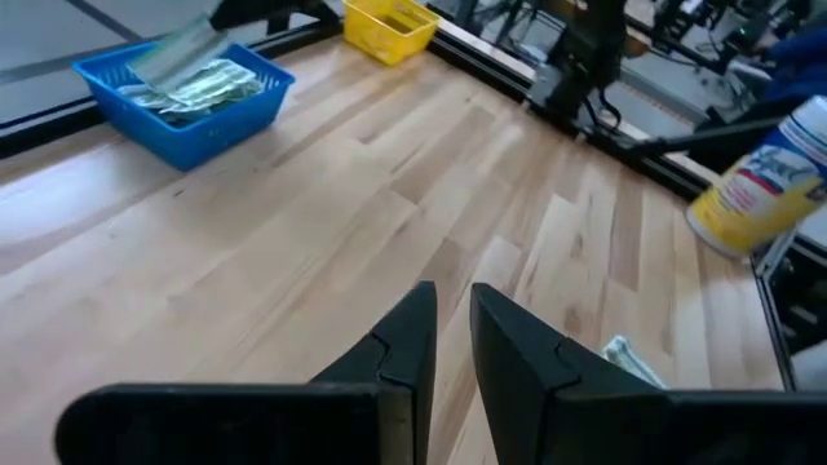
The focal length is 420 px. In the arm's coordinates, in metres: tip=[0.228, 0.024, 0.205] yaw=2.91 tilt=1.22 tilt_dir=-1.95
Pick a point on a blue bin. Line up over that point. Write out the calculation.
Blue bin: pixel (185, 146)
Where the gripper would land: below the picture
Offset right in the picture ≈ -0.158 m
Offset up in the picture ≈ 0.240 m
Picture right, in the arm's axes = (cos(yaw), sin(yaw)) = (cos(2.91), sin(2.91)) = (-0.973, 0.230)
Picture up, in the arm's axes = (-sin(yaw), cos(yaw)) = (-0.230, -0.973)
Move = offset right · picture right + offset up · picture up = -0.158 · (-0.973, 0.230) + 0.240 · (-0.230, -0.973) = (0.099, -0.270) m
Goal = tip + move = (0.228, 0.024) + (0.099, -0.270) = (0.327, -0.246) m
Distance to move = √(0.099² + (-0.270)²) = 0.288 m
Lined up before moving (within 0.02 m)? 0.288 ≥ 0.02, so no
